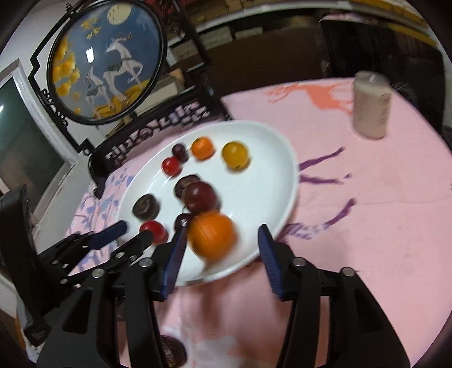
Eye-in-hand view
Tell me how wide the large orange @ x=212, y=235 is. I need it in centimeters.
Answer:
Somewhere near 4.1 cm.
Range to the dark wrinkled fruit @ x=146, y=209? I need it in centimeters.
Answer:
21.8 cm or so.
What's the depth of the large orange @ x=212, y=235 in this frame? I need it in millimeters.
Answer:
That's 135 mm.
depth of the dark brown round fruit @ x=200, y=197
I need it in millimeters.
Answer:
Around 179 mm.
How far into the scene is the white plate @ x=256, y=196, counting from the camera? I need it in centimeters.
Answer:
Approximately 19.4 cm.
